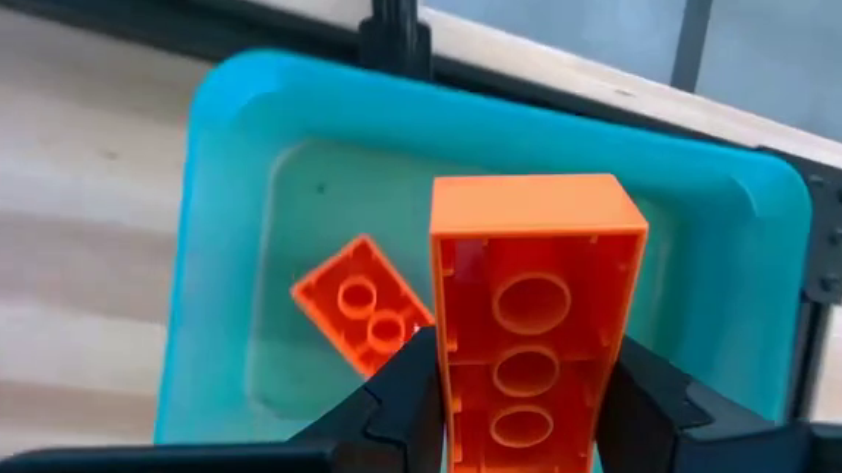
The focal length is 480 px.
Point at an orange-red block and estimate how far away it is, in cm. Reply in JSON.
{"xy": [538, 237], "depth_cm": 7.5}
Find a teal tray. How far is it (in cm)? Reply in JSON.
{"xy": [322, 139], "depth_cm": 18.1}
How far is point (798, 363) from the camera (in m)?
0.222
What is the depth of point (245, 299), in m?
0.175
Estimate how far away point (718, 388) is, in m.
0.185
